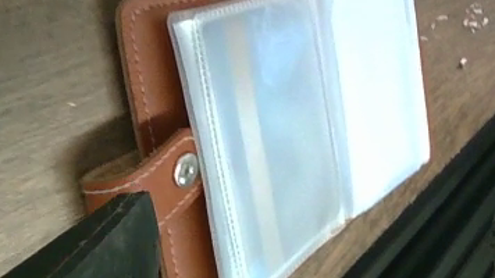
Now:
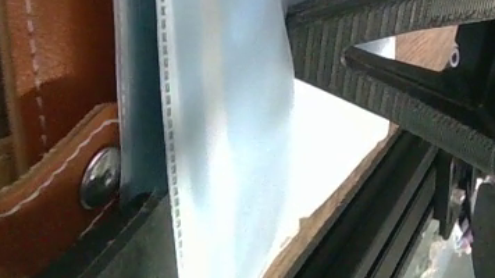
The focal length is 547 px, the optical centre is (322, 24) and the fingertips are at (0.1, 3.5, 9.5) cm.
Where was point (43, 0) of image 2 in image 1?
[148, 74]
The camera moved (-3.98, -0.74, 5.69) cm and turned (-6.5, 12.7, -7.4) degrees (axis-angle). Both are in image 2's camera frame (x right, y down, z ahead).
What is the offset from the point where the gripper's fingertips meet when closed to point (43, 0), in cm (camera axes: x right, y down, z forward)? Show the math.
Same point in image 1: (148, 74)
Lens distortion: small
Without the rotation = (148, 74) rotated by (6.5, -12.7, 7.4) degrees = (1, -20)
Shift in x = 1 − 43 = -42 px
Pixels from centre = 1 − 322 = -321 px
Depth = (focal length × move right − pixels from centre × move ahead) / shift = (547 × (-3.98) − (-321) × 5.69) / (-42) = (-2177.06 − (-1826.49)) / (-42) = -350.57 / (-42) = 8.3 cm
Right of the camera = (x − centre x) × depth / focal length = (43 − 322) × 8.3 / 547 = -4.2 cm
Down from the camera = (y − centre y) × depth / focal length = (0 − 24) × 8.3 / 547 = -0.4 cm
Offset = (right, down, depth) − fingertips = (-4.2, -0.4, 8.3) − (0.1, 3.5, 9.5) = (-4.3, -3.9, -1.2) cm
Is that point where the fingertips would close? no
